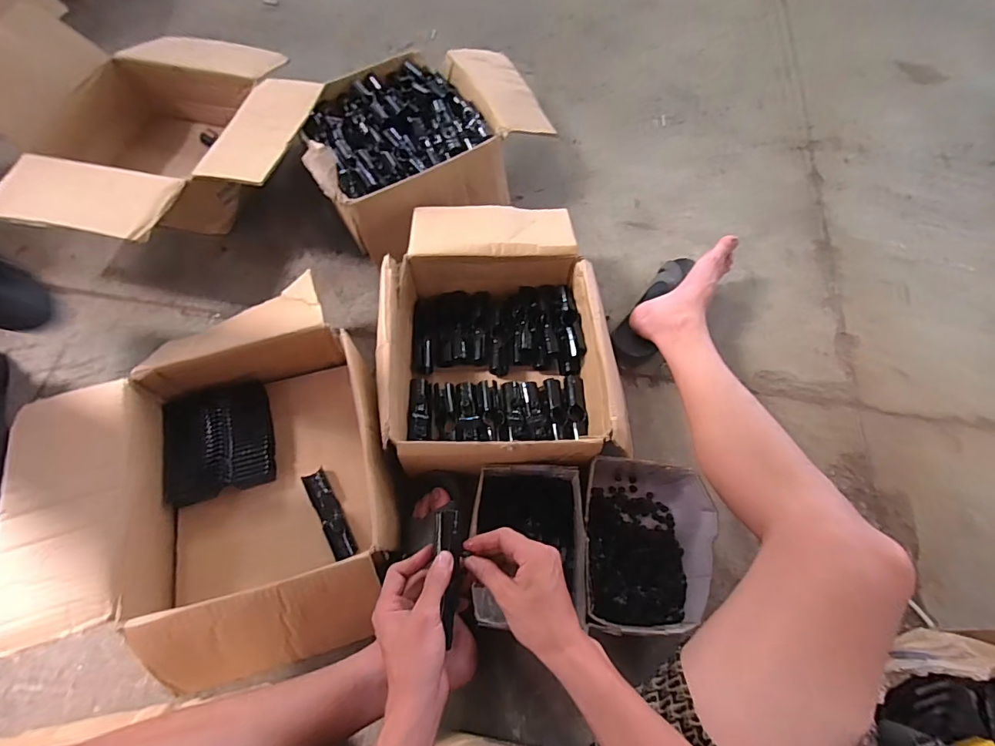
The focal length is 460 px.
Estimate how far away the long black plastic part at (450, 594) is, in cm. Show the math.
Edges: (447, 508), (447, 649)
Real size ≈ 14.6 cm
Size in pixels = 649 - 508 = 141 px
Distance = focal length × real size / size in pixels = 460 × 14.6 / 141 = 47.6 cm
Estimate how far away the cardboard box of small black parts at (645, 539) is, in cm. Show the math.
Edges: (650, 461), (650, 636)
Real size ≈ 23.6 cm
Size in pixels = 636 - 461 = 175 px
Distance = focal length × real size / size in pixels = 460 × 23.6 / 175 = 62.0 cm
